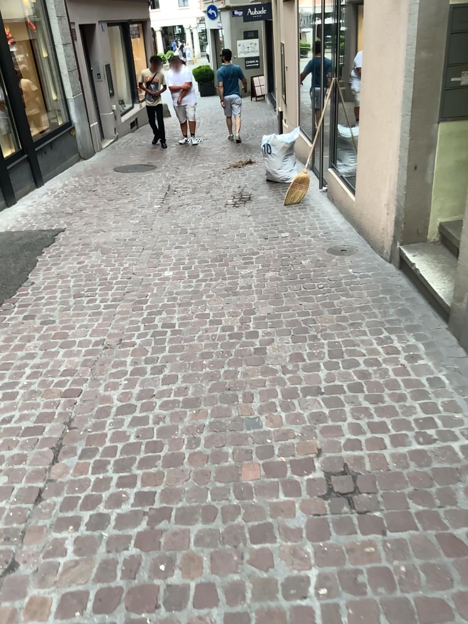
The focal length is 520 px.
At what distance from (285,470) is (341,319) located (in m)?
1.40

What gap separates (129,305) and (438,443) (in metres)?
2.38

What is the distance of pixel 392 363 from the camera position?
9.21 ft

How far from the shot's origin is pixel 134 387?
2832 mm

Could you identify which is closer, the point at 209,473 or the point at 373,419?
the point at 209,473

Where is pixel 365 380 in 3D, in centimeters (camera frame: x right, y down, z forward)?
(69, 39, 269)

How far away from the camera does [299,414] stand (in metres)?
2.49

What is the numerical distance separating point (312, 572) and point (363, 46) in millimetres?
3966

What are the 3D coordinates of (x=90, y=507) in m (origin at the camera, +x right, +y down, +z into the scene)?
(-0.57, 0.81, 2.08)

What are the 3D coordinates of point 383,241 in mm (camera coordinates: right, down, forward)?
(1197, -511, 4137)

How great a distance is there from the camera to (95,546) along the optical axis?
1.90m

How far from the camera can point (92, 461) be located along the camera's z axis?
7.61 feet

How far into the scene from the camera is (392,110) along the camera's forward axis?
3.57 metres

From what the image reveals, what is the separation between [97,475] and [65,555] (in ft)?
1.31

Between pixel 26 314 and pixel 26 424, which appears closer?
pixel 26 424

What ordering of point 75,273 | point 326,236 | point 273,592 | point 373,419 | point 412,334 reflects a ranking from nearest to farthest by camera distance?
point 273,592, point 373,419, point 412,334, point 75,273, point 326,236

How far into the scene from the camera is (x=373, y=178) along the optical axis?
428 centimetres

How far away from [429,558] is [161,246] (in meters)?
3.76

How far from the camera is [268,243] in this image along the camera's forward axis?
4.79 metres

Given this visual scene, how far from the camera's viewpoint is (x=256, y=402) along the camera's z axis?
2.61m

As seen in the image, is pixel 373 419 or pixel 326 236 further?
pixel 326 236

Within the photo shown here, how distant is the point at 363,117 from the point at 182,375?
2.85 meters

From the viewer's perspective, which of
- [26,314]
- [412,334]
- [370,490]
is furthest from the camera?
[26,314]
